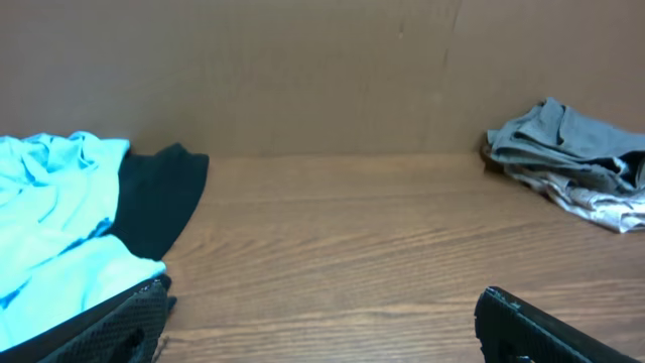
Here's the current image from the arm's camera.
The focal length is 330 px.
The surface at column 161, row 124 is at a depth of 56.4 centimetres.
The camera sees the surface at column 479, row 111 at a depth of 67.6 centimetres.
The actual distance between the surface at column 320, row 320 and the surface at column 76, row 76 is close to 51.3 centimetres.
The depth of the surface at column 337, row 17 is 52.6 centimetres.
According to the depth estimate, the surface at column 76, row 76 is 49.8 centimetres from the camera.
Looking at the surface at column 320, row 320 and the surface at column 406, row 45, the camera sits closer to the surface at column 320, row 320.
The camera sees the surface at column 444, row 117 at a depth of 66.9 centimetres.
